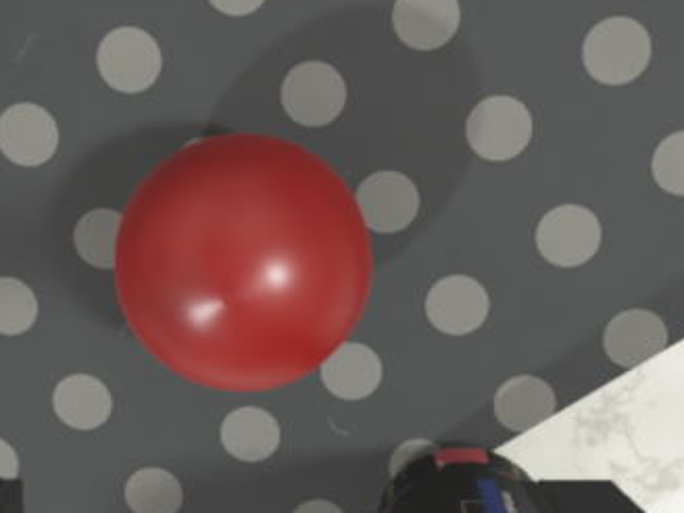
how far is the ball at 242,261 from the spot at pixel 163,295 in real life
Roughly 2.1 centimetres.
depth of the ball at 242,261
Looks like 21.3 centimetres.
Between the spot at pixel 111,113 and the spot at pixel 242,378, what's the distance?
About 9.2 centimetres, straight-line.
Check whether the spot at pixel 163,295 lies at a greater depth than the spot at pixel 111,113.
no
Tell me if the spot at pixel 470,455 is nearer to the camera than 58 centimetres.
yes
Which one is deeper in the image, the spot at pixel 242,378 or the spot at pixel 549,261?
My answer is the spot at pixel 549,261.
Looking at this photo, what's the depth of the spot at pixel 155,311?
That's 22.0 centimetres.
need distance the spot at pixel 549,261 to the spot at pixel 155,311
About 12.1 centimetres, straight-line.
